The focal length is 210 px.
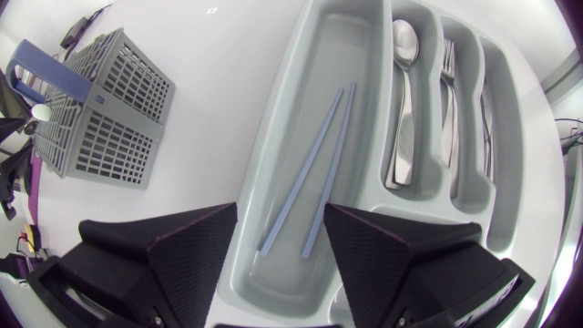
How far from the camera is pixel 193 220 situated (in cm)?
7.1

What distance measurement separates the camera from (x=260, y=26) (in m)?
0.24

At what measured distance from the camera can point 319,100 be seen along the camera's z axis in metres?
0.20

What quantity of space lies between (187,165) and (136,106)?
86 millimetres

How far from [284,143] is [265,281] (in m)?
0.13

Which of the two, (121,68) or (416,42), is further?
(416,42)

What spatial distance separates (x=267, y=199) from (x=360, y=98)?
0.437 ft

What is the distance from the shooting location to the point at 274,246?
0.17m

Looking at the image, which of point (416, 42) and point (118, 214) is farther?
point (118, 214)

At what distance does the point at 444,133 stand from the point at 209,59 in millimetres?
293

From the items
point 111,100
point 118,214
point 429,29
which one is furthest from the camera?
point 118,214

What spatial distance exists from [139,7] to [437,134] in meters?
0.68

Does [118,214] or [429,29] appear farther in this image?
[118,214]

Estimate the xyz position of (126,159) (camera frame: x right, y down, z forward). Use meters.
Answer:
(-0.160, 0.006, 0.167)

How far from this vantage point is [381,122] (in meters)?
0.14

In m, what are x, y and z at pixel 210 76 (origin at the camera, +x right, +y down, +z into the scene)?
(-0.089, -0.096, 0.232)

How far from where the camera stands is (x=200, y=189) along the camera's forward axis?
0.20 meters

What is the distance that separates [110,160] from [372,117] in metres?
0.24

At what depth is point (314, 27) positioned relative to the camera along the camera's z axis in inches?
8.15

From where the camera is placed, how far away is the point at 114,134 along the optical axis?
0.14 meters

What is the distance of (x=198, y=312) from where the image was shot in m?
0.07

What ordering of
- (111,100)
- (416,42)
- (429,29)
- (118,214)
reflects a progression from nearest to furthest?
(111,100) → (429,29) → (416,42) → (118,214)

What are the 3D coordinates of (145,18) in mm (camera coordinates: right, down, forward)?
(-316, -309, 319)
